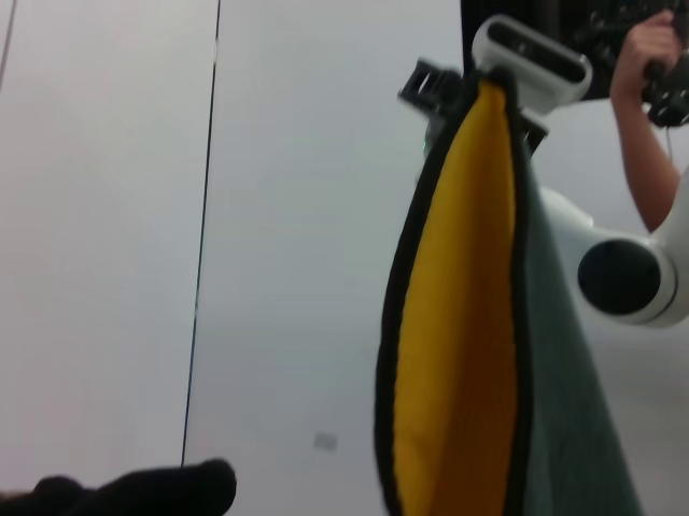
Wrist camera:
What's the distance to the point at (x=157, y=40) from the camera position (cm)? Roughly 87.4 cm from the viewpoint.
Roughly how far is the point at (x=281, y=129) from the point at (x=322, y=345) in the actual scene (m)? ~0.330 m
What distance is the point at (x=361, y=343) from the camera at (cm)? The depth is 87.0 cm.
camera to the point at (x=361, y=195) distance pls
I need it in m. Roughly 0.925 m.
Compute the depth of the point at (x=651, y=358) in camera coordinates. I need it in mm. Somewhere near 1303 mm.
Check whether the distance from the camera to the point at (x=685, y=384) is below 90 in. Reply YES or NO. YES
